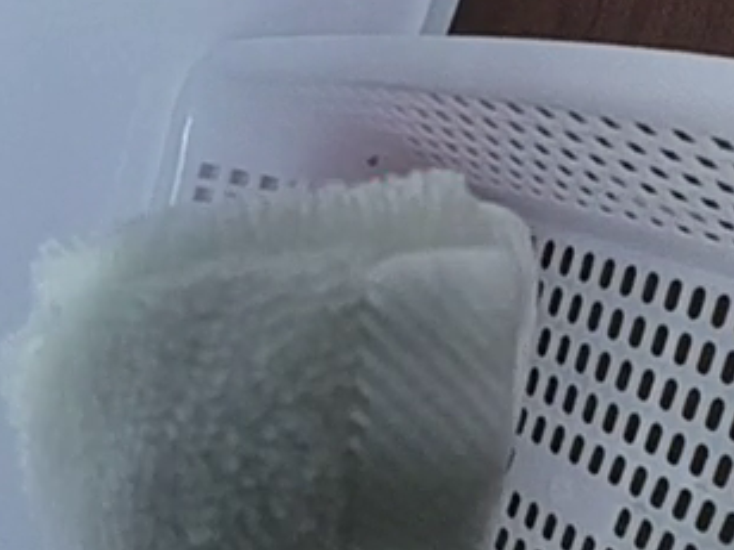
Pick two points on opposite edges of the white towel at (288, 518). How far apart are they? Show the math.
Real size ≈ 4.0 cm
Opposite edges: (59, 548), (498, 492)
Size in the image = √((498 - 59)² + (548 - 492)²) = 443 px
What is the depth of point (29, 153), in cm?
32.6
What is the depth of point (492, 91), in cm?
19.5
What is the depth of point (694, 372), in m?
0.23
